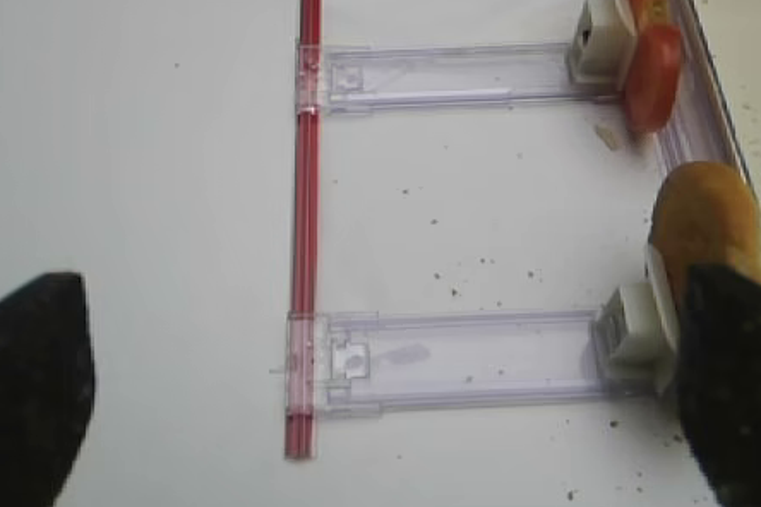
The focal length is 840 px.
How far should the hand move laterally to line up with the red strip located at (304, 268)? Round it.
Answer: Best guess: 3 centimetres to the left.
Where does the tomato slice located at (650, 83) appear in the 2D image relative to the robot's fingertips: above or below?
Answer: In the 2D image, the tomato slice located at (650, 83) is above the robot's fingertips.
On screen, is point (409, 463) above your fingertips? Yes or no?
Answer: No.
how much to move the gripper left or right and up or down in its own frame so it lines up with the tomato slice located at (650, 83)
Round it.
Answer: The gripper should go 11 centimetres to the right and 4 centimetres down.
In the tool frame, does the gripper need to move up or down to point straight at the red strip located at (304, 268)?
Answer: To aim directly at the red strip located at (304, 268), the end effector must shift, in its own frame, down.
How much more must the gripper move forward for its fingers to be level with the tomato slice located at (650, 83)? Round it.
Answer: Estimated 23 centimetres.
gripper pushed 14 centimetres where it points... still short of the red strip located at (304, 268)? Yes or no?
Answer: yes
